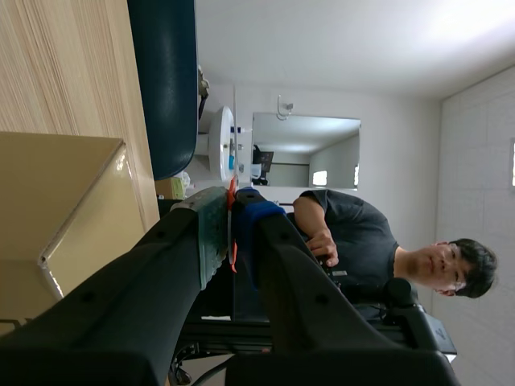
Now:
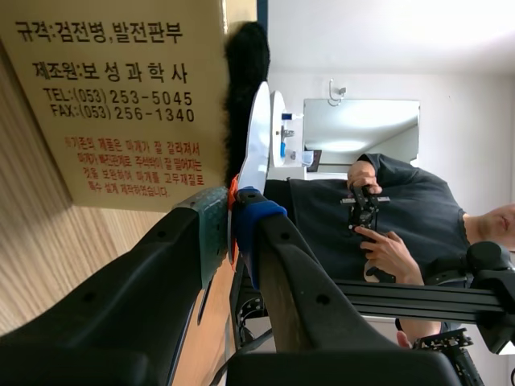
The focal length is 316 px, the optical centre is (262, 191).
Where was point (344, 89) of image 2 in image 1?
[291, 105]
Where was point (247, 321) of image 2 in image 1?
[184, 362]
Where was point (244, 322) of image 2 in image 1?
[180, 364]
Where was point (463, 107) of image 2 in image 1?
[399, 126]
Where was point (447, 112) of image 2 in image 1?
[385, 131]
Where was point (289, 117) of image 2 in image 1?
[238, 130]
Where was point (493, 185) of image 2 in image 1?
[422, 198]
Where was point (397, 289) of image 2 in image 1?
hidden
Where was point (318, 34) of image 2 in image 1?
[265, 54]
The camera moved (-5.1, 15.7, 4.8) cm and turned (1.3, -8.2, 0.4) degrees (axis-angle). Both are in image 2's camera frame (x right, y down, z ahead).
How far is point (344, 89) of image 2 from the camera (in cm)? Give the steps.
In image 1: (291, 105)
Lens distortion: small
Without the rotation = (291, 105) rotated by (-1.3, 8.2, -0.4) degrees = (337, 110)
Parallax in y = 110 − 89 = 21 px
Pixels from centre = 110 − 191 = -81 px
Depth = (focal length × move down − pixels from centre × move ahead) ÷ parallax = (316 × 15.7 − (-81) × 4.8) ÷ 21 = (4961.2 − (-388.8)) ÷ 21 = 5350 ÷ 21 = 254.8 cm
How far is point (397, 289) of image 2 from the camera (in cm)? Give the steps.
In image 1: hidden, so can't triangulate
Estimated depth ≈ 77.0 cm
